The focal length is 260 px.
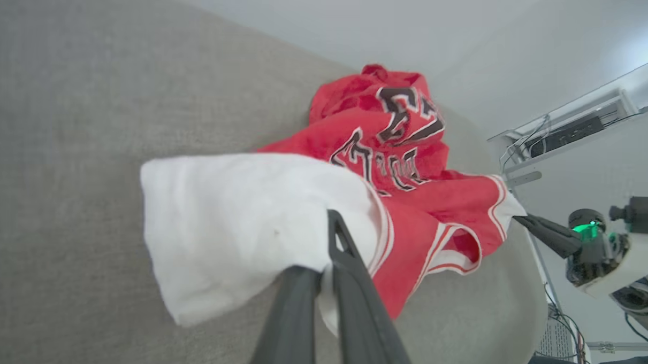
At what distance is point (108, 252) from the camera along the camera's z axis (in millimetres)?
145

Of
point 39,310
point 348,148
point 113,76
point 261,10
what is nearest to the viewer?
point 39,310

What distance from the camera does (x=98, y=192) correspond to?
15.2 centimetres

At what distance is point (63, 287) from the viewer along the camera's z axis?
0.13 m

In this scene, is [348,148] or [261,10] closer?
[348,148]

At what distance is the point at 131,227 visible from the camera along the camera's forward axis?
0.508 feet

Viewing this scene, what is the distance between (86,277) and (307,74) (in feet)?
0.87

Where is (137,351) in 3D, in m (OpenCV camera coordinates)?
(-0.100, 0.092, 0.137)

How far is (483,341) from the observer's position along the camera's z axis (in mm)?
334

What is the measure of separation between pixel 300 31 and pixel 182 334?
434mm

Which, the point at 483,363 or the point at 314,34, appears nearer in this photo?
the point at 483,363

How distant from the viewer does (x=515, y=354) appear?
371mm

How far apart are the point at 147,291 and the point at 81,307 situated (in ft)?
0.10

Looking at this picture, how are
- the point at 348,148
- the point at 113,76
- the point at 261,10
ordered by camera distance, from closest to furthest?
the point at 113,76 < the point at 348,148 < the point at 261,10

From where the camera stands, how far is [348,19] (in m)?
0.42

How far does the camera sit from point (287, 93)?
0.27m

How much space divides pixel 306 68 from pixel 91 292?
0.28 metres

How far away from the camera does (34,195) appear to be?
13.5 cm

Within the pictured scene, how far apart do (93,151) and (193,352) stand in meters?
0.14

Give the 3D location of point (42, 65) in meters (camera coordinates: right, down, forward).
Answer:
(-0.181, -0.075, 0.157)

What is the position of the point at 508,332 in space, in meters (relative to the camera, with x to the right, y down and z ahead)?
(0.272, 0.223, 0.378)

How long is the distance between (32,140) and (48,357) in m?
0.12

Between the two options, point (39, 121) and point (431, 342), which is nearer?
point (39, 121)
